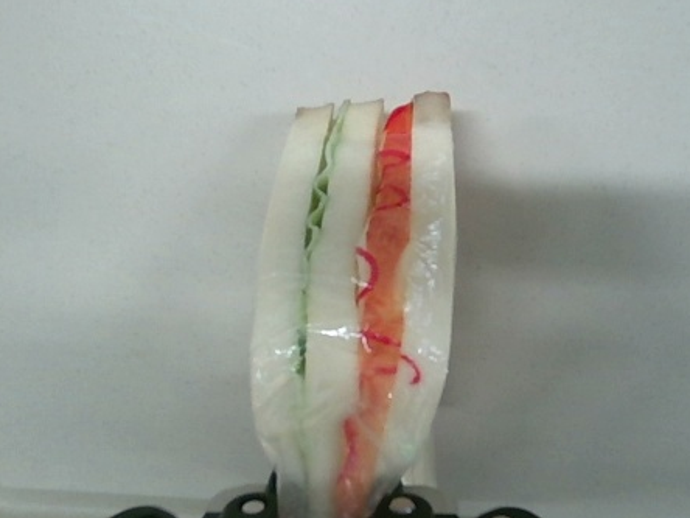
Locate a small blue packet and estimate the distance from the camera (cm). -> Small blue packet not found
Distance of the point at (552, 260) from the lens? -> 21cm
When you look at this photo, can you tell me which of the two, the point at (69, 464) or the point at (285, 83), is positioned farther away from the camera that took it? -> The point at (69, 464)
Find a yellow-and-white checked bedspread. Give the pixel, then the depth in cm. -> No yellow-and-white checked bedspread in view
